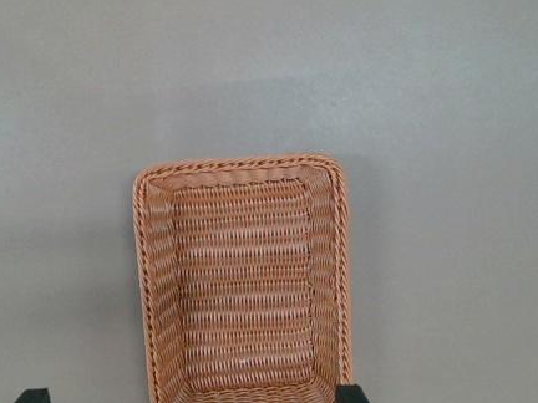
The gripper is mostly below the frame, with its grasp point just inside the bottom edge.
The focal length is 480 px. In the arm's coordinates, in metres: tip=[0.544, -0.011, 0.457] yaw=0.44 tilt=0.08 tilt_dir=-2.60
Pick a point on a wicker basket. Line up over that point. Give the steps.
Wicker basket: at (243, 235)
Going straight down, the gripper lands at: (243, 223)
Offset right in the image ≈ -0.001 m
Offset up in the image ≈ -0.015 m
Image right, in the arm's axes = (cos(yaw), sin(yaw)) = (cos(0.44), sin(0.44)) = (0.905, 0.426)
Image up, in the arm's axes = (-sin(yaw), cos(yaw)) = (-0.426, 0.905)
Move = offset right · image right + offset up · image up = -0.001 · (0.905, 0.426) + (-0.015) · (-0.426, 0.905) = (0.005, -0.014) m
Target = tip + move = (0.544, -0.011) + (0.005, -0.014) = (0.549, -0.025) m
Length of the move = √(0.005² + (-0.014)²) = 0.015 m
Lined up before the move (within 0.02 m)? 0.015 < 0.02, so yes
